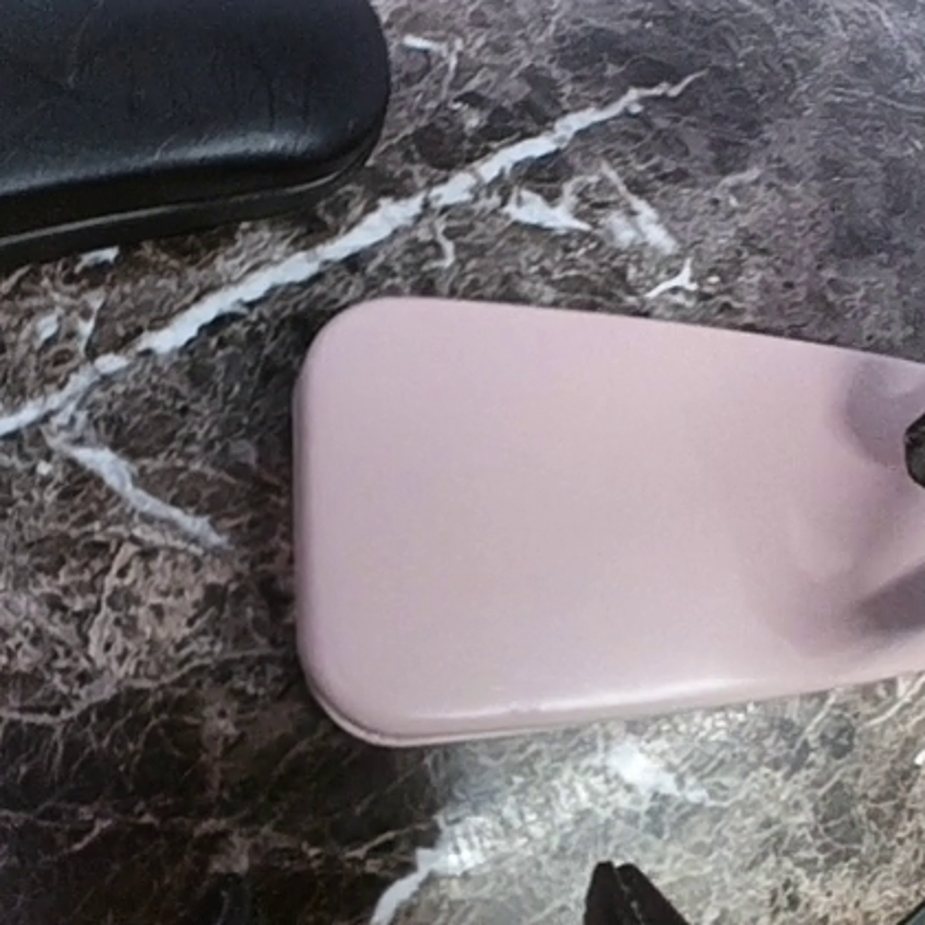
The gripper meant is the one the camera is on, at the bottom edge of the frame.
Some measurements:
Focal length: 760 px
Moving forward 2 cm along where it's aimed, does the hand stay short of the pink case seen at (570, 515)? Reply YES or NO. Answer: YES.
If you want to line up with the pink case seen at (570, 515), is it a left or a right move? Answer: Right, as far as I can tell.
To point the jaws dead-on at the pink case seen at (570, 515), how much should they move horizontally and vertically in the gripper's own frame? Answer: Go 2.1 cm to the right and 3.9 cm up.
